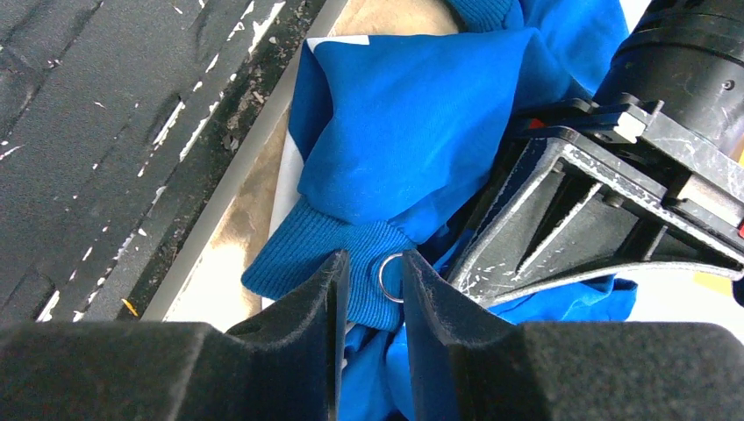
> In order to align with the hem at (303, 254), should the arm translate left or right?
left
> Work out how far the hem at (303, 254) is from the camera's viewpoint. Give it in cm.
13.8 centimetres
